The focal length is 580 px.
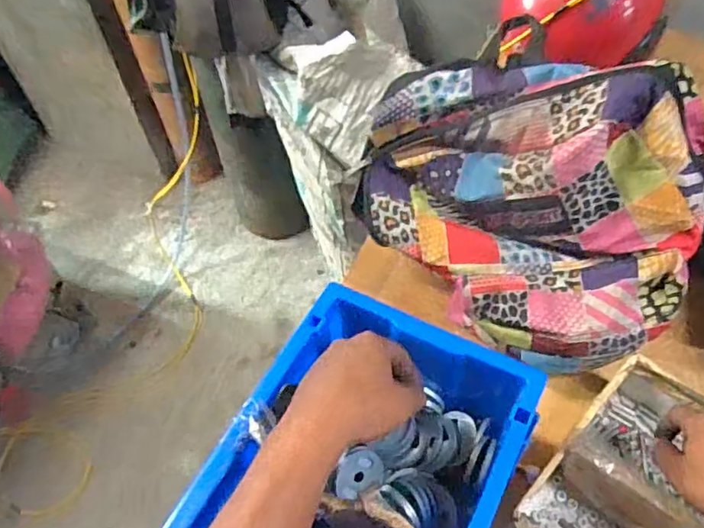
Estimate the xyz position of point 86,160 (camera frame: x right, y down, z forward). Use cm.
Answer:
(-78.8, -31.0, 188.7)

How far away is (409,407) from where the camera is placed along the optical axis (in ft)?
1.415

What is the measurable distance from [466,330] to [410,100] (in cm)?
26.0

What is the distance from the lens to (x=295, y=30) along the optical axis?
3.928ft

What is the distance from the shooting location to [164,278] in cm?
173.9

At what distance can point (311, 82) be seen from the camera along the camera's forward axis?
1.124m

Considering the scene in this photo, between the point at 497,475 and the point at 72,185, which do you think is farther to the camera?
the point at 72,185

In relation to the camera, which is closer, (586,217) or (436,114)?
(586,217)

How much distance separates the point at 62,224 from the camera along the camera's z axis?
1.933m

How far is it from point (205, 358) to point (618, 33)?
130.5 cm

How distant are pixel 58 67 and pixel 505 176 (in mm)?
1582

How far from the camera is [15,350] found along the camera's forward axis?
1.464m

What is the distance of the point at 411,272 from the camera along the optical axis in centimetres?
73.9

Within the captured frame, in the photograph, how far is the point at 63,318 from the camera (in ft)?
5.191

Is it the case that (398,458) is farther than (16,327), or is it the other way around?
(16,327)

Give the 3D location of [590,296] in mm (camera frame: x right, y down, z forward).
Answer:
(241, 32, 562)

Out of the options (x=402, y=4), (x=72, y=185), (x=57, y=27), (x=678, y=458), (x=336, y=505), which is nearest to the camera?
(x=336, y=505)

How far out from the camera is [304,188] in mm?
1364

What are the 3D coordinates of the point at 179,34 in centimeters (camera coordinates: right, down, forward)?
(-30.3, -41.3, 111.8)

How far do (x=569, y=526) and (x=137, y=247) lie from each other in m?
1.570

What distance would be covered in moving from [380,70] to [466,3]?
0.915ft

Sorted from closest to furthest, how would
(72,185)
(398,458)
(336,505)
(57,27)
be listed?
1. (336,505)
2. (398,458)
3. (57,27)
4. (72,185)

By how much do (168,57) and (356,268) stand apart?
983 mm
